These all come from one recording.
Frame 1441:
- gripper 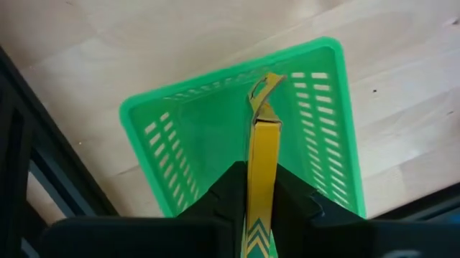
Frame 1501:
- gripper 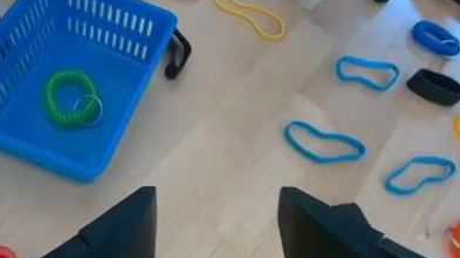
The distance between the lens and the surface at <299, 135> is 35.1 centimeters.
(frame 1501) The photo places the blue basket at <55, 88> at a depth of 29.1 centimeters.
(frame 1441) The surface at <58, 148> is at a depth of 16.4 centimeters.
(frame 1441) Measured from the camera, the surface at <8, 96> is 14.2 centimeters away.
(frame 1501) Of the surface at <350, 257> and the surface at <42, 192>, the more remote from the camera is the surface at <42, 192>.
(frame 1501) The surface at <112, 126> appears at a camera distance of 29.7 centimeters.
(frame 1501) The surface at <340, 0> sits 48.0 centimeters from the camera.
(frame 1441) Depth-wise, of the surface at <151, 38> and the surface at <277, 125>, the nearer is the surface at <277, 125>.
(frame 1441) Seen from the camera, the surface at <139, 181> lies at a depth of 18.5 centimeters.
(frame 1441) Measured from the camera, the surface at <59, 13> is 14.6 centimeters away.
